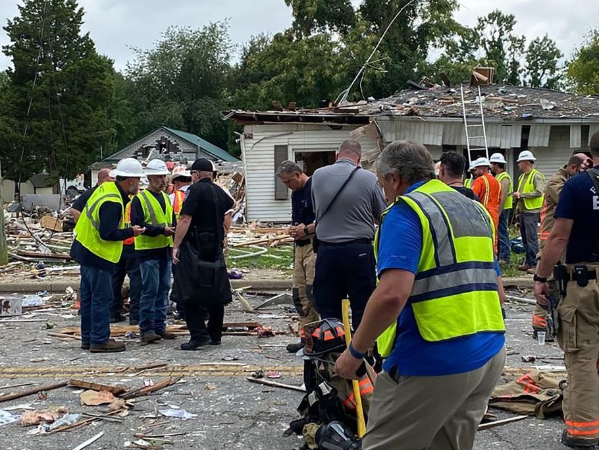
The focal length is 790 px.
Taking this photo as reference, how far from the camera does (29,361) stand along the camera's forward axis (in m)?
7.72

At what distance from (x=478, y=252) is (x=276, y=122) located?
65.4ft

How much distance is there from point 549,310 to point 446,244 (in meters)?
2.41

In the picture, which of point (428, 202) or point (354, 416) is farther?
point (354, 416)

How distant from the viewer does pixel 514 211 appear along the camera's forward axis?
2035 cm

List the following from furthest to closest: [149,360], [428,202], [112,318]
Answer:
[112,318], [149,360], [428,202]

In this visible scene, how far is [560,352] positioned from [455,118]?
14373mm

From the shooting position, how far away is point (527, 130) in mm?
21796

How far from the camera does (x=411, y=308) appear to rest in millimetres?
3225

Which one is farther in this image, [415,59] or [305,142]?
[415,59]

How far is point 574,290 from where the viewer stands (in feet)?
16.2

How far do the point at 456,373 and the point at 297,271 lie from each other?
4881 millimetres

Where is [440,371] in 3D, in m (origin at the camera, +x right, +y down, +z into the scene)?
(0.56, 0.58, 3.14)

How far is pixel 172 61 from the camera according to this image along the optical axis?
7037cm

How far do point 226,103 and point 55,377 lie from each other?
201 feet

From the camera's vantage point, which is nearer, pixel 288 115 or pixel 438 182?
pixel 438 182

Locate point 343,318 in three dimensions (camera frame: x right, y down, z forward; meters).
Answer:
(0.27, 0.58, 4.86)

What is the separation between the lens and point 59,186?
157ft

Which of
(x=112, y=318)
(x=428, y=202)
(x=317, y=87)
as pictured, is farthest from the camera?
(x=317, y=87)

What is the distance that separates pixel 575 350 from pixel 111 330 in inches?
229

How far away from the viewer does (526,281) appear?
38.6 ft

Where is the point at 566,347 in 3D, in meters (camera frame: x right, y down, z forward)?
(1.69, 0.78, 4.96)

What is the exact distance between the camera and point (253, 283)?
12.3 meters
